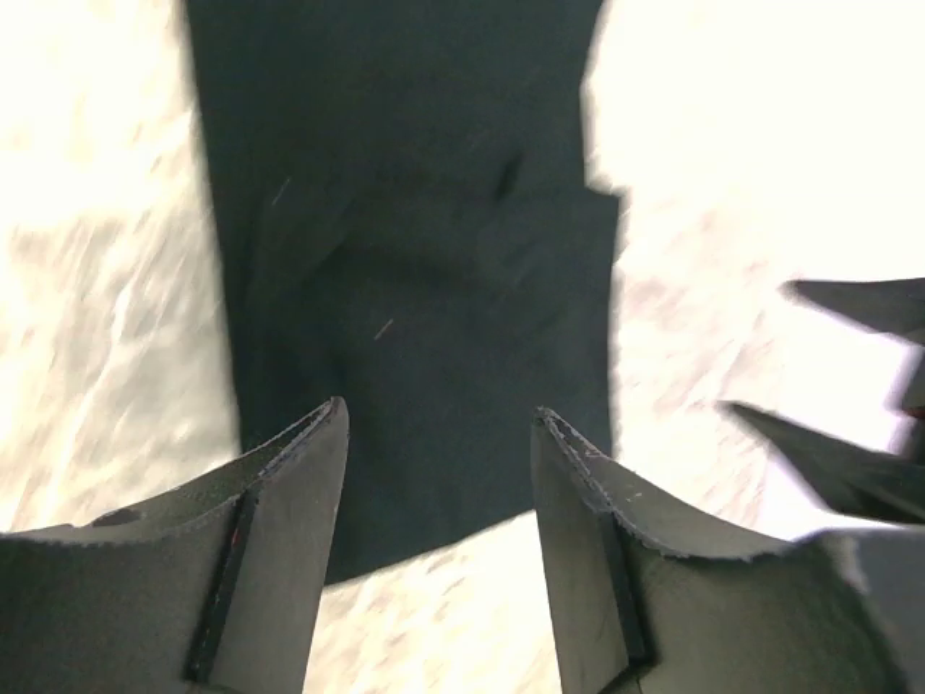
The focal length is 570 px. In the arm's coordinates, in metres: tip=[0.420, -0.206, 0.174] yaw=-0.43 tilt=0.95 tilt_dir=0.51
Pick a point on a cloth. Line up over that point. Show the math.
Cloth: at (421, 289)
Where the gripper would land: (238, 343)
Gap right in the picture ≈ 0.103 m
Gap up in the picture ≈ 0.023 m
Picture right, in the arm's axes = (cos(yaw), sin(yaw)) = (cos(-0.43), sin(-0.43)) = (0.909, -0.417)
Picture up, in the arm's axes = (-sin(yaw), cos(yaw)) = (0.417, 0.909)
Move = gap right × picture right + gap up × picture up = 0.103 × (0.909, -0.417) + 0.023 × (0.417, 0.909) = (0.103, -0.022) m
New position = tip + move = (0.420, -0.206) + (0.103, -0.022) = (0.523, -0.228) m
Distance to move = √(0.103² + (-0.022)²) = 0.105 m
Lined up already (within 0.02 m)? 0.105 ≥ 0.02, so no
